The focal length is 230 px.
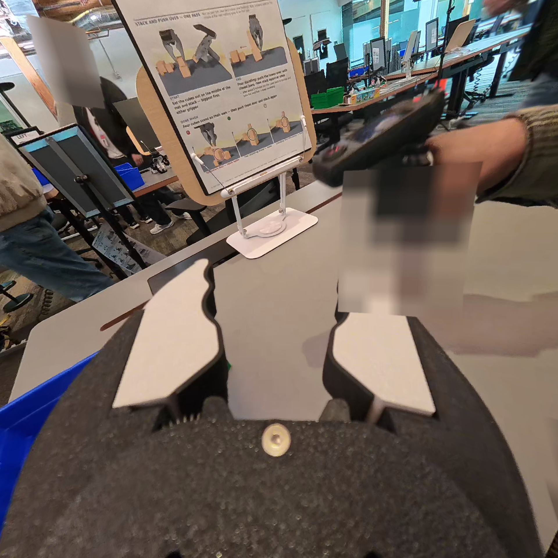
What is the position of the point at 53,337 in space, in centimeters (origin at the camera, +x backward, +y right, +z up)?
(-50.7, -48.9, -12.7)

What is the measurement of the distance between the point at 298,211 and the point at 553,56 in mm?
1722

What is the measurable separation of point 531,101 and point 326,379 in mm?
3839

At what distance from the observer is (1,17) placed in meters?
3.421

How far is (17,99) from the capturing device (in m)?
3.992

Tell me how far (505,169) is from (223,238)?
0.593m

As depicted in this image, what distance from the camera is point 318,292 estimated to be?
42.8 centimetres

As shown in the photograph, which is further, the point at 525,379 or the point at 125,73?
the point at 125,73

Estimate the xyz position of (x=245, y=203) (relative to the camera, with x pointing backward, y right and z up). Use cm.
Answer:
(-131.6, -18.7, 42.2)

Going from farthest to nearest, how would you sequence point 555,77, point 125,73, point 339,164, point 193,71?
point 125,73 > point 555,77 > point 193,71 > point 339,164

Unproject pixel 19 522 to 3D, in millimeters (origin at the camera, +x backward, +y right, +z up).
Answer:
(-41, -46, -43)

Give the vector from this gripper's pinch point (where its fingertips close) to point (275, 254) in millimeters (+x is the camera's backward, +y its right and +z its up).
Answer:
(-409, -7, 47)

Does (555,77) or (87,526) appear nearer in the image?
(87,526)

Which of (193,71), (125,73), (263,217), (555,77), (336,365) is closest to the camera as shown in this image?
(336,365)

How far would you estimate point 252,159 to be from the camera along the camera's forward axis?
49.8 centimetres

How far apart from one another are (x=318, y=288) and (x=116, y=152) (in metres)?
2.465

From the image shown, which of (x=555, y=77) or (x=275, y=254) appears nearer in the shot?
(x=275, y=254)

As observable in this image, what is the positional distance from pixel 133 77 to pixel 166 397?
7.107 m

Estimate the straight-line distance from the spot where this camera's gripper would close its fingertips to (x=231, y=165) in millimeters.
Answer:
414

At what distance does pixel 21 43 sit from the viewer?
386.5 cm

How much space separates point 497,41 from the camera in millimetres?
2760

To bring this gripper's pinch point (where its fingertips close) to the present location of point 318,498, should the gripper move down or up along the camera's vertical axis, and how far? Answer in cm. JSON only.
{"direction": "down", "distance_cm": 4.9}

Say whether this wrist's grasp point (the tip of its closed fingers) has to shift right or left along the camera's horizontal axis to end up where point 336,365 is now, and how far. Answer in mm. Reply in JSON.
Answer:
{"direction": "right", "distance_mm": 18}

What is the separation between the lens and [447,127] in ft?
10.301

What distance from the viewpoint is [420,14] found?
470.3cm

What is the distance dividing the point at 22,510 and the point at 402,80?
3.484 metres

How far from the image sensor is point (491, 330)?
0.998 feet
